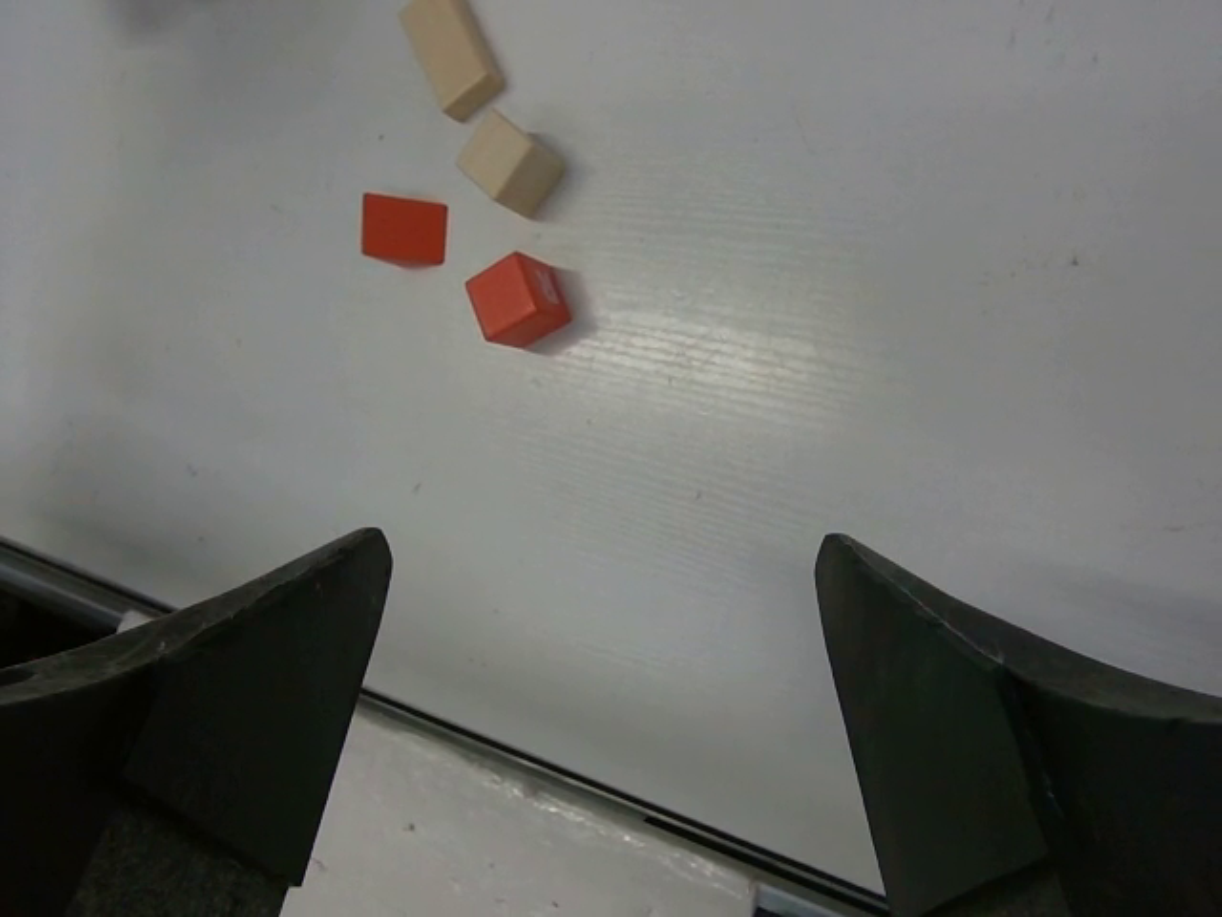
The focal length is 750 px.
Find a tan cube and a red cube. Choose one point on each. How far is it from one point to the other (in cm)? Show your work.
Tan cube: at (503, 157), depth ≈ 31.6 cm
Red cube: at (520, 304), depth ≈ 31.2 cm
Difference in the image plane ≈ 6.4 cm
Depth difference = 31.6 - 31.2 = 0.4 cm
Total distance = √(difference in the image plane² + depth difference²) = √(6.4² + 0.4²) = 6.4 cm
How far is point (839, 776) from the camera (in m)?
0.293
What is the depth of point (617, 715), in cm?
33.1
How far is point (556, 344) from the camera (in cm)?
34.0
